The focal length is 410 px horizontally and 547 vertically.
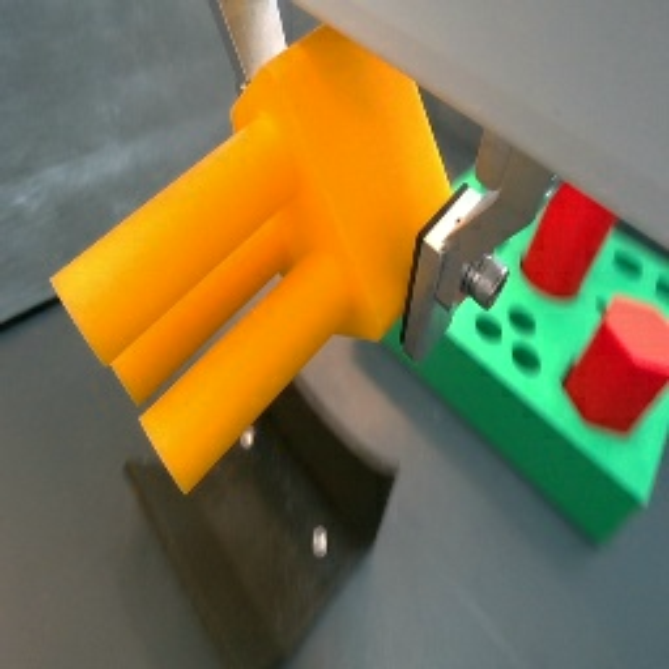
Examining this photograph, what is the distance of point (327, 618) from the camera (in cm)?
24.2

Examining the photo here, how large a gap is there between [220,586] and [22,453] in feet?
0.54

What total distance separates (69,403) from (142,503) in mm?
116

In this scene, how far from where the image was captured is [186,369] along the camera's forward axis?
327 millimetres

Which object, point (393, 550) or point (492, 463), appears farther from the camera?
point (492, 463)

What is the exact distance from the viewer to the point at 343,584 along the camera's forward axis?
0.831 ft

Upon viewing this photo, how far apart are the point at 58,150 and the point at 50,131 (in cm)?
1.3

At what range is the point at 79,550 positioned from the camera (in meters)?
0.25

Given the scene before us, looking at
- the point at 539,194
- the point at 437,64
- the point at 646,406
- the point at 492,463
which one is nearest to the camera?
the point at 437,64

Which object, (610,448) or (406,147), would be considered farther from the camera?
(610,448)

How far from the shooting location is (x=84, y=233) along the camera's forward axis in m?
0.36

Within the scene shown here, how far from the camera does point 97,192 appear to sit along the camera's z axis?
1.210 ft

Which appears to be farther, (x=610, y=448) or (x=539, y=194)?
(x=610, y=448)

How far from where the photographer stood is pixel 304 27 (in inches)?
20.10

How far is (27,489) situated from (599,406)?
14.88 inches

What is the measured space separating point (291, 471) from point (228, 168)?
20.1 centimetres

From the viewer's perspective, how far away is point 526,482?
30.5 centimetres

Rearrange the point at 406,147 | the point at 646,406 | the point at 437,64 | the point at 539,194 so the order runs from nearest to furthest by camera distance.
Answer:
the point at 437,64, the point at 539,194, the point at 406,147, the point at 646,406

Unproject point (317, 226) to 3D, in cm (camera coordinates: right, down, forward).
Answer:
(-0.3, -2.6, 12.9)

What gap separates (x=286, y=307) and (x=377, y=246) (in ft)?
0.11

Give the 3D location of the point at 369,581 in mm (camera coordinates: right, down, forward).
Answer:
(27, 117, 256)

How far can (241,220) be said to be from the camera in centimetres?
11.5

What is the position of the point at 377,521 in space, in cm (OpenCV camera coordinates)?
(3.1, 8.5, 24.5)
